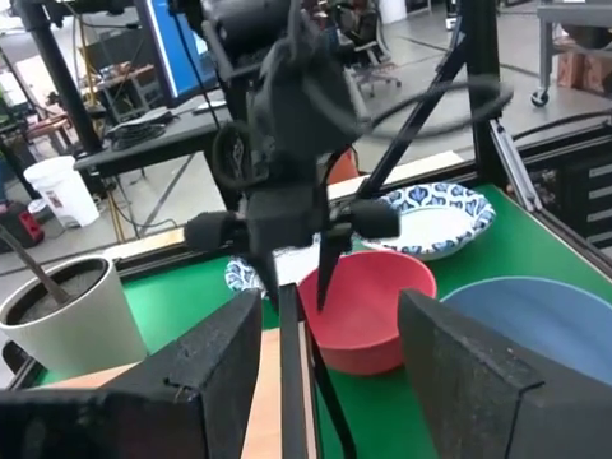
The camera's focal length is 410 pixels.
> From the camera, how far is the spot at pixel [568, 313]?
35.4 centimetres
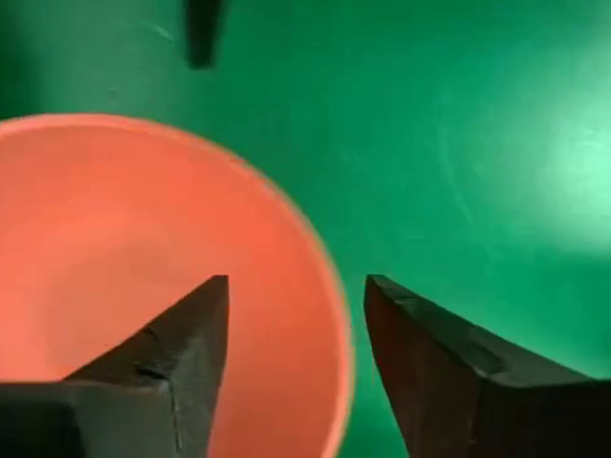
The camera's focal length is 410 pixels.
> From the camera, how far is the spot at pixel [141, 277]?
17.7 centimetres
